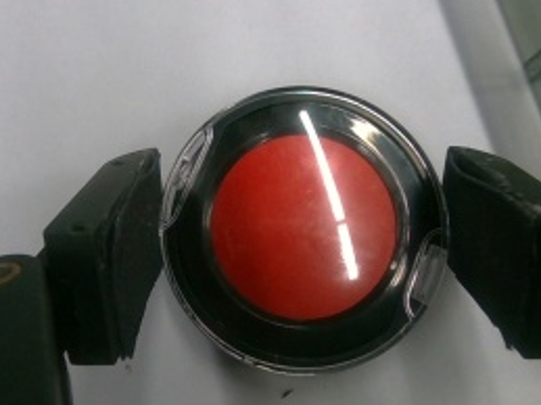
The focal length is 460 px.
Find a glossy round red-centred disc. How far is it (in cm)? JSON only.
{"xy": [301, 224], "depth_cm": 8.9}
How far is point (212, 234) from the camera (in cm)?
9.0
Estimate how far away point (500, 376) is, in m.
0.102
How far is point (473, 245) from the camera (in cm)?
8.3
